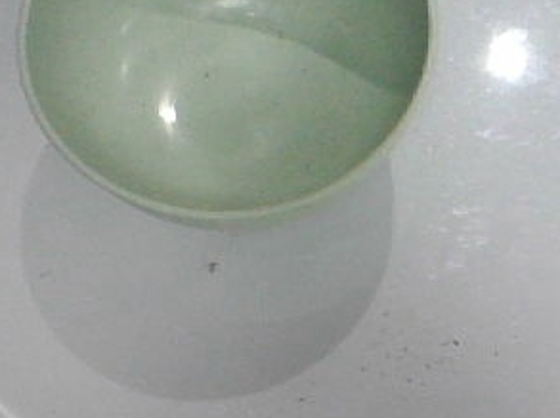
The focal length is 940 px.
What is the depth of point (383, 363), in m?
0.330
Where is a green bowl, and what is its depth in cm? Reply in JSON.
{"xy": [224, 37], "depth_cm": 37.0}
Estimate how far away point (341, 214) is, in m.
0.348
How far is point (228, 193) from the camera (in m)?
0.349
